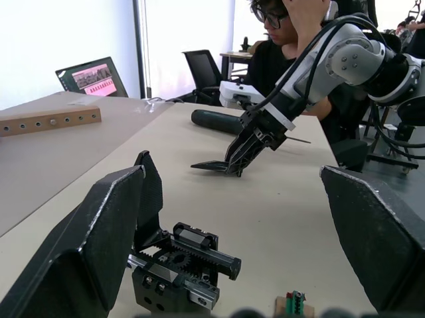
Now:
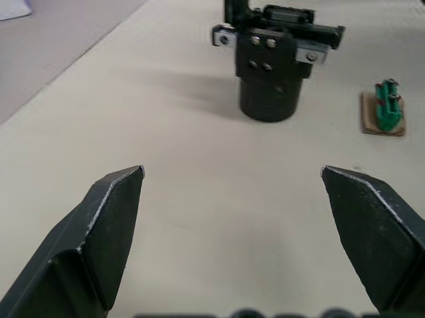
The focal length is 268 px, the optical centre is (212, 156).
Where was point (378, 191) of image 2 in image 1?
on the gripper
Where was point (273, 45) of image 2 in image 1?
[164, 289]
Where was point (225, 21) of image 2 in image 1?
[133, 244]
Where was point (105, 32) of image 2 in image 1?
[53, 190]
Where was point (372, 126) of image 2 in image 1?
out of view
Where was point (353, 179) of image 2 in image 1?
on the gripper
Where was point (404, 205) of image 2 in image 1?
on the gripper
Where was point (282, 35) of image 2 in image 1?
[174, 279]
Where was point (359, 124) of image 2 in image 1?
out of view
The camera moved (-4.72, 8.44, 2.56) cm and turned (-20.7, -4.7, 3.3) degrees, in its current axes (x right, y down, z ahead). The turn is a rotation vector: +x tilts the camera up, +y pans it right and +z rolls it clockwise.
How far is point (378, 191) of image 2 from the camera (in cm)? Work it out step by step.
Same point in image 1: it moves with the camera, so can't triangulate
Depth ≈ 7.1 cm
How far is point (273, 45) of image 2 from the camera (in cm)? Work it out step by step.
Same point in image 1: (164, 289)
Lens distortion: small
Without the rotation = (164, 289) rotated by (20.7, 4.7, -3.3) degrees = (195, 184)
Shift in y = 184 − 45 = 139 px
Pixels from centre = 184 − 156 = 28 px
Depth = (focal length × move down − pixels from centre × move ahead) ÷ shift = (268 × 8.44 − 28 × 2.56) ÷ 139 = (2261.92 − 71.68) ÷ 139 = 2190.24 ÷ 139 = 15.8 cm
